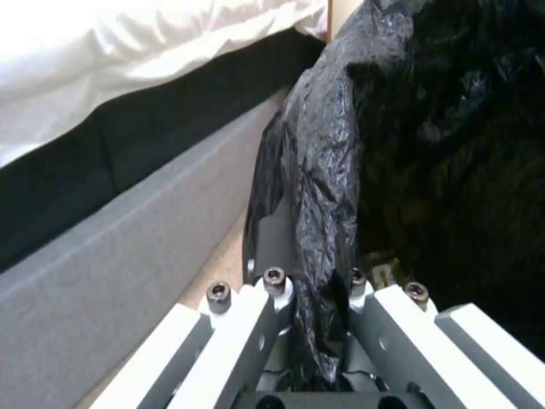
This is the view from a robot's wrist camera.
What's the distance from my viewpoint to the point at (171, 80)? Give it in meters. 0.436
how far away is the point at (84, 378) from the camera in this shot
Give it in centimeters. 38.7
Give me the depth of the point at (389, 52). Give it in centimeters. 12.5
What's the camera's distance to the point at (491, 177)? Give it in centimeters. 18.8
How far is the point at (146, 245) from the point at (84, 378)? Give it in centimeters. 15.7
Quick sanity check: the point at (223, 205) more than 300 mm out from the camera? Yes.
